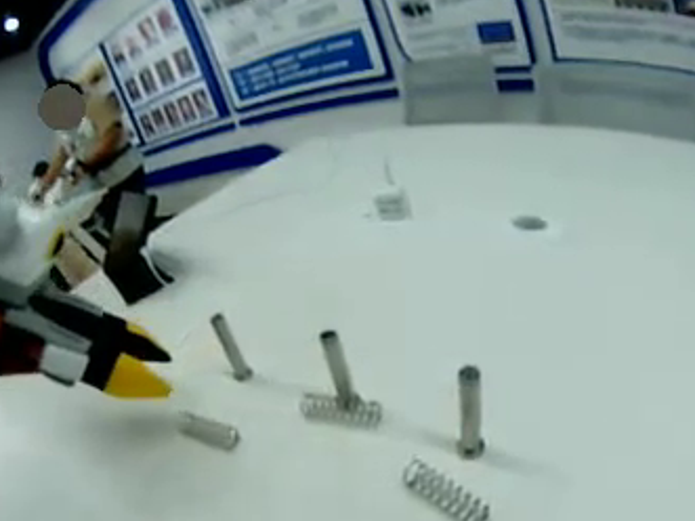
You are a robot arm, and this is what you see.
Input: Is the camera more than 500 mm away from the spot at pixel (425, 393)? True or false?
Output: false
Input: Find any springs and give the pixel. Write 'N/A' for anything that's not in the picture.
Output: (444, 492)
